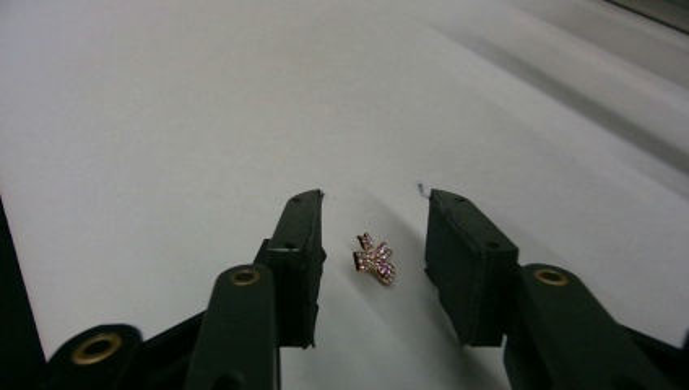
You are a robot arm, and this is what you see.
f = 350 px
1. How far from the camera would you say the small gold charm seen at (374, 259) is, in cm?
12.0 centimetres
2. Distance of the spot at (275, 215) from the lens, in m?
0.135 metres
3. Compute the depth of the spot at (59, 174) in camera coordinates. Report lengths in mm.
161 millimetres
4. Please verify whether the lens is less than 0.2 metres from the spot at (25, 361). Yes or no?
yes
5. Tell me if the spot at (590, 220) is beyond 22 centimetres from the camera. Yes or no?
no
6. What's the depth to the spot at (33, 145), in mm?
174 millimetres
